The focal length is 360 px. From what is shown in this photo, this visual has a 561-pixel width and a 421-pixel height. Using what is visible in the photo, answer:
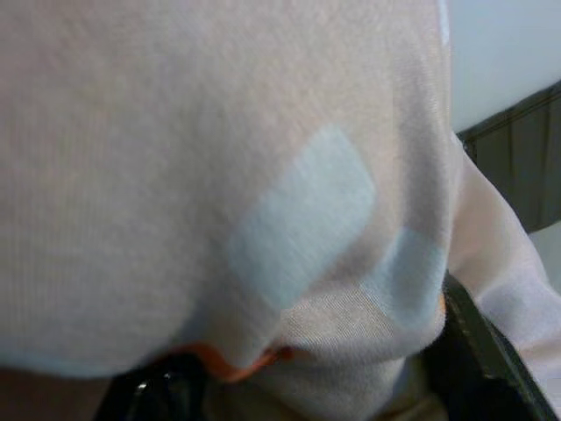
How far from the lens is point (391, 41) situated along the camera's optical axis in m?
0.060

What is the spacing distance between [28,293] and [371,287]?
0.058m

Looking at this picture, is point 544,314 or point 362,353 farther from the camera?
point 544,314

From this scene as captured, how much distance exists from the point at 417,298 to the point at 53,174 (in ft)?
0.217

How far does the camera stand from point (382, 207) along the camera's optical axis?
0.061m

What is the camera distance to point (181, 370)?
6.6 centimetres

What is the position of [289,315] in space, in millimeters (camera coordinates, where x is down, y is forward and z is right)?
(18, 62, 1)

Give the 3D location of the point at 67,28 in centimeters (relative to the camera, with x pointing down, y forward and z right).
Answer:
(-3.0, 5.6, -3.5)

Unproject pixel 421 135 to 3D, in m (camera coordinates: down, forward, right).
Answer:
(-0.013, 0.062, 0.024)

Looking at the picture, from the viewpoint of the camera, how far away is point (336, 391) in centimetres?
7.0

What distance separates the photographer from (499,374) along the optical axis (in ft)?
0.221

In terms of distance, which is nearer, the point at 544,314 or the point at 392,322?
the point at 392,322

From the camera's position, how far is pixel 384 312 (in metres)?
0.063

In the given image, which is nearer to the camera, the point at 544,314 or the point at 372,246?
the point at 372,246

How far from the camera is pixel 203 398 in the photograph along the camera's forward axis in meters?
0.072

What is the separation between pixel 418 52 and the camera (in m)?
0.062

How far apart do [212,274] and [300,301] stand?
0.64 inches

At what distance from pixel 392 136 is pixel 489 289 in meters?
0.067

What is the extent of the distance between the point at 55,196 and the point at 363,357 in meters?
0.059

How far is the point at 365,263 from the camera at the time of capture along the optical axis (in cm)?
6.3
